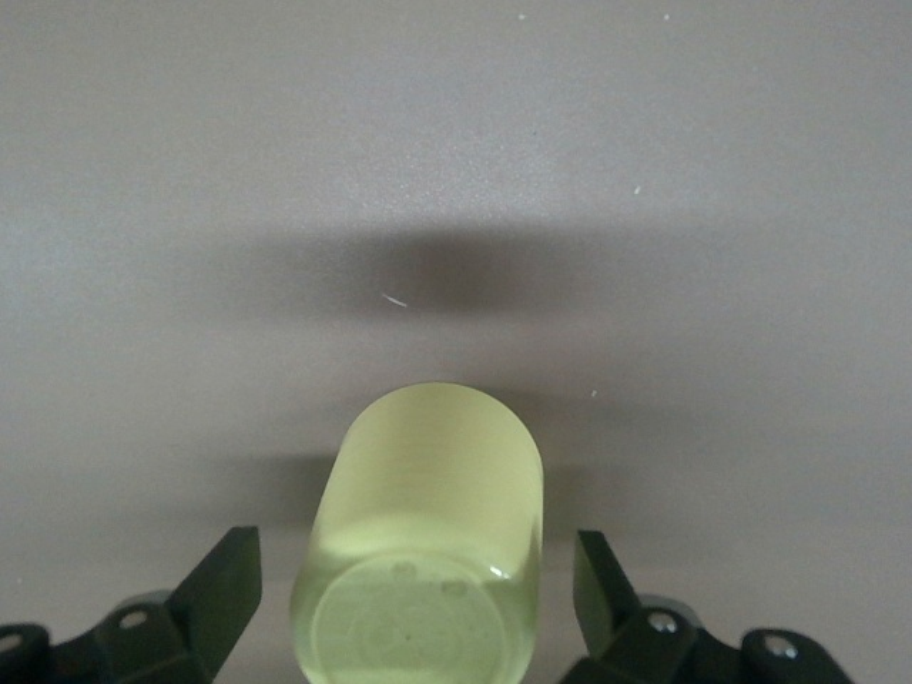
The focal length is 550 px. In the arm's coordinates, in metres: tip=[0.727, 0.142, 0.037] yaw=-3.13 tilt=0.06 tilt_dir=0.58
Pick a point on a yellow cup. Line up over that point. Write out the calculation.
Yellow cup: pixel (422, 550)
Spot straight below the gripper: (423, 544)
Error right in the picture ~ 0.006 m
Error up in the picture ~ 0.024 m
Picture right, in the arm's axes = (cos(yaw), sin(yaw)) = (cos(-3.13), sin(-3.13)) = (-1.000, -0.012)
Picture up, in the arm's axes = (-sin(yaw), cos(yaw)) = (0.012, -1.000)
Move = error right * picture right + error up * picture up = 0.006 * (-1.000, -0.012) + 0.024 * (0.012, -1.000) = (-0.006, -0.024) m
New position = tip + move = (0.727, 0.142) + (-0.006, -0.024) = (0.721, 0.118) m
Distance to move = sqrt((-0.006)**2 + (-0.024)**2) = 0.025 m
Lined up before the move (within 0.02 m)? 0.025 >= 0.02, so no
